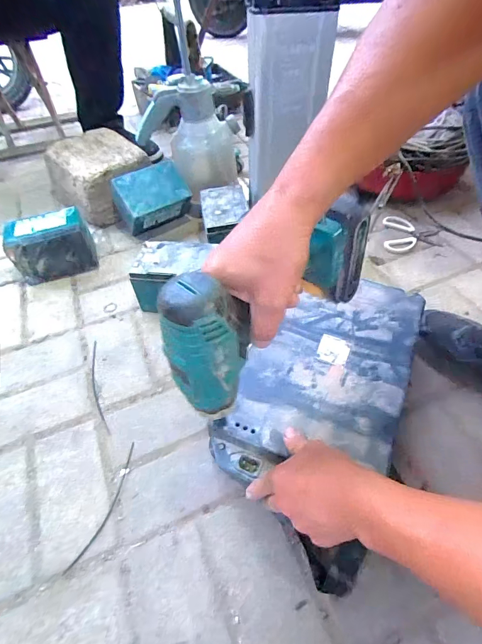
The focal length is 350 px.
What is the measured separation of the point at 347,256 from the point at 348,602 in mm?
385

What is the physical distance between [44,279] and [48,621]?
0.591 m

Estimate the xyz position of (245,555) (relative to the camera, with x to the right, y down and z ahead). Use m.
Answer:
(0.005, 0.287, 0.421)

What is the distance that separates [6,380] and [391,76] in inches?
26.57

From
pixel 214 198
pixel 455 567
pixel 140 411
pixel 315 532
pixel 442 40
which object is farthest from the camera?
pixel 214 198

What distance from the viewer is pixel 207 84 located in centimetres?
71.7

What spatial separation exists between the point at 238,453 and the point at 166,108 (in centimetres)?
71.3

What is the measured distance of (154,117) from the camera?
763 mm

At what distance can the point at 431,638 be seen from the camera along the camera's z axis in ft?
1.181

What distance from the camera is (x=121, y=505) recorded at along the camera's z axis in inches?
18.34

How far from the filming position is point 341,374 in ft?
1.459

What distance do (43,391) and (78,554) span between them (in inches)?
10.33

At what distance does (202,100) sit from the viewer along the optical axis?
2.413 ft

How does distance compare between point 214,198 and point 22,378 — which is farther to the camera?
point 214,198

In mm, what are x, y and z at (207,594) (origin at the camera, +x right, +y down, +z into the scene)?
(-39, 316, 396)

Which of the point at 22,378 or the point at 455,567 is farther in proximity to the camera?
the point at 22,378

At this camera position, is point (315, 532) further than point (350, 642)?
No

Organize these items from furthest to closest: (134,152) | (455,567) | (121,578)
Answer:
(134,152) > (121,578) > (455,567)

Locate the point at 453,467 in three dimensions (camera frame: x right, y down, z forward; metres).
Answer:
(0.295, 0.202, 0.473)

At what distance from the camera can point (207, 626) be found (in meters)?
0.380

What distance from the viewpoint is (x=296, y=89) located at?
2.032 feet

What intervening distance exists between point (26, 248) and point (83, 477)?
0.456 metres

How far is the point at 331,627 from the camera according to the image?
373 millimetres
